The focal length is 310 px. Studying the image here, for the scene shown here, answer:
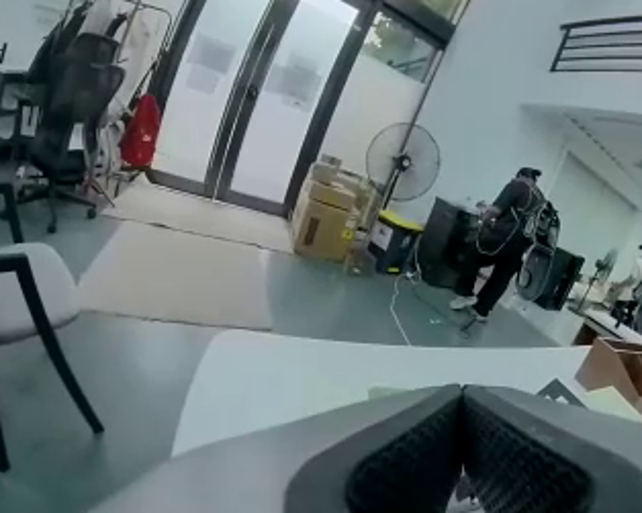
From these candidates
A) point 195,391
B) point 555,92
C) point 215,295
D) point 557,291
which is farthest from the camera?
point 557,291

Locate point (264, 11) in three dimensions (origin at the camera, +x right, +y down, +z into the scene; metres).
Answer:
(-0.737, -2.308, 2.684)

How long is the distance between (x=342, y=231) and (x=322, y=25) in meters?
2.111

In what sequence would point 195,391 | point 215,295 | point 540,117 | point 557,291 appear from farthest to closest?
point 557,291 > point 540,117 > point 215,295 > point 195,391

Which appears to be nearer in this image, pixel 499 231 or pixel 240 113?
pixel 499 231

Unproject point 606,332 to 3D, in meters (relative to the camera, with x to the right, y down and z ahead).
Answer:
(2.232, 0.695, 1.749)

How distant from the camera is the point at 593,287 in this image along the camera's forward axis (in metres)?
4.423

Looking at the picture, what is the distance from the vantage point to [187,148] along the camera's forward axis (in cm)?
313.4

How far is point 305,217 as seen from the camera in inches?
106.66

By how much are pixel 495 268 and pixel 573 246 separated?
3493 mm

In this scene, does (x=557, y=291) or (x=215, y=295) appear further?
(x=557, y=291)

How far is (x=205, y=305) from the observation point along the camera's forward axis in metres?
1.814

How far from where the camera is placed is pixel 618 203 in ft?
13.008

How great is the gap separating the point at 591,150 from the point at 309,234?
454.7 cm

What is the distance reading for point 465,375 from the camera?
0.470 m

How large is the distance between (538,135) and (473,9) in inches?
75.98

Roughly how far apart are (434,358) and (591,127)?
4.665m

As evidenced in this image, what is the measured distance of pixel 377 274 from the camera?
287.4 centimetres

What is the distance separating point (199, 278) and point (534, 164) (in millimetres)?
4175

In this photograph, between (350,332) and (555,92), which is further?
(555,92)

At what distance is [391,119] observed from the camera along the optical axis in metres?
3.263

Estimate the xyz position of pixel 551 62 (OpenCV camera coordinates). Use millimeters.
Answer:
(2791, -2669, 2830)

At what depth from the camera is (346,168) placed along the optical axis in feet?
11.185
